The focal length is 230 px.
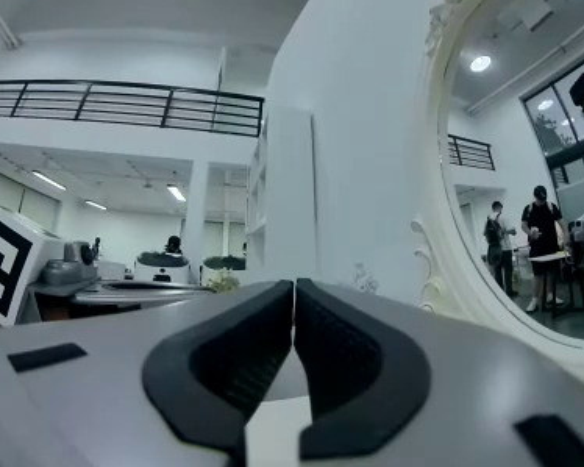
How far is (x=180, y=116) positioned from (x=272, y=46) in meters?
2.19

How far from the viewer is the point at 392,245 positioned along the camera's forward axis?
597 mm

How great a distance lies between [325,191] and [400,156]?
0.52 m

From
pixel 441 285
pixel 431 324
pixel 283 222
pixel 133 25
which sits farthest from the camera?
pixel 133 25

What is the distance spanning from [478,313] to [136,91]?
14.675 ft

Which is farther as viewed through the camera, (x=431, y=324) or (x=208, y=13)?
(x=208, y=13)

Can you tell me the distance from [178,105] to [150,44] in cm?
177.3

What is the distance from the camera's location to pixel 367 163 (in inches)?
27.21

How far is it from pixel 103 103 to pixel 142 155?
124.8cm

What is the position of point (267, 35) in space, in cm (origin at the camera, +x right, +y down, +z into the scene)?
(-49.0, -355.8, 328.2)

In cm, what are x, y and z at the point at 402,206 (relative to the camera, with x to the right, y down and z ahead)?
(27.3, -5.7, 55.2)

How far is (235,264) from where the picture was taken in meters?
2.40

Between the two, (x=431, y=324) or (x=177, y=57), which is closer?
(x=431, y=324)

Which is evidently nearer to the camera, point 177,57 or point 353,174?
point 353,174

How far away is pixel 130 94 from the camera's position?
2.85 metres

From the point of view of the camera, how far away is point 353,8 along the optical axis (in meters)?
0.66

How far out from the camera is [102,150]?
270.0 centimetres

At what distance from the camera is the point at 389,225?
0.61 metres

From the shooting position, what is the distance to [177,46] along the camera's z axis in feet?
10.71

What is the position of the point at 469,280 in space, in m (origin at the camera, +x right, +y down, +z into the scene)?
(0.292, 0.094, 0.350)

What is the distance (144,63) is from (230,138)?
2.33m

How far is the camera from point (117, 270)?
2709mm

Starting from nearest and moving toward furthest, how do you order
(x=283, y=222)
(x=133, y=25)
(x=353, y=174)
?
1. (x=353, y=174)
2. (x=283, y=222)
3. (x=133, y=25)
